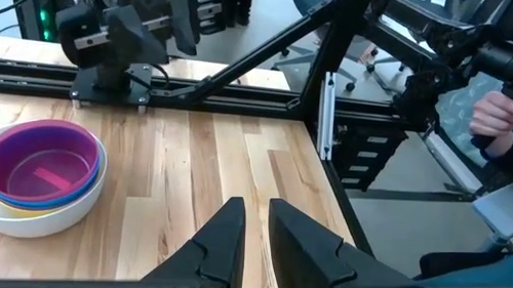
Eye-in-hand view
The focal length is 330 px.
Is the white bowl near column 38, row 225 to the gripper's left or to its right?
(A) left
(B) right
A
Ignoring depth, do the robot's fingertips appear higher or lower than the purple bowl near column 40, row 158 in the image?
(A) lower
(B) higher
A
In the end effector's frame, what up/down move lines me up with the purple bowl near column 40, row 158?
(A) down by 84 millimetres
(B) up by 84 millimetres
A
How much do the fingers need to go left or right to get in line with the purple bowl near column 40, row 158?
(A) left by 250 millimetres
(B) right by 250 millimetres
A
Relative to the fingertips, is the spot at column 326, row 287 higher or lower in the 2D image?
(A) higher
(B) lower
B
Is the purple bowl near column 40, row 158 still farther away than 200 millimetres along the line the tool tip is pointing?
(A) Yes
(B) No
A
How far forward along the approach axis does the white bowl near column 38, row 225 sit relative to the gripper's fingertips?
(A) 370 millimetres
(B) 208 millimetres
B
